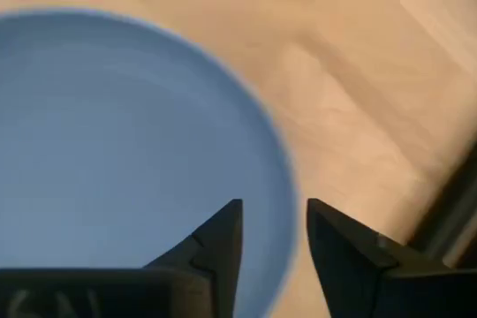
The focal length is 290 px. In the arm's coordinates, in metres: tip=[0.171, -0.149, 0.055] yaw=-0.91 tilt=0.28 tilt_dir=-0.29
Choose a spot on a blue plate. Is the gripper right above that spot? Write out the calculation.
Blue plate: at (119, 138)
Going straight down, the gripper lands at: (236, 169)
Offset right in the picture ≈ -0.066 m
Offset up in the picture ≈ 0.021 m
Picture right, in the arm's axes = (cos(yaw), sin(yaw)) = (cos(-0.91), sin(-0.91)) = (0.614, -0.790)
Picture up, in the arm's axes = (-sin(yaw), cos(yaw)) = (0.790, 0.614)
Move = offset right × picture right + offset up × picture up = -0.066 × (0.614, -0.790) + 0.021 × (0.790, 0.614) = (-0.024, 0.065) m
New position = tip + move = (0.171, -0.149) + (-0.024, 0.065) = (0.147, -0.084) m
Length of the move = √((-0.024)² + 0.065²) = 0.069 m
Lined up (within 0.02 m)? 0.069 ≥ 0.02, so no
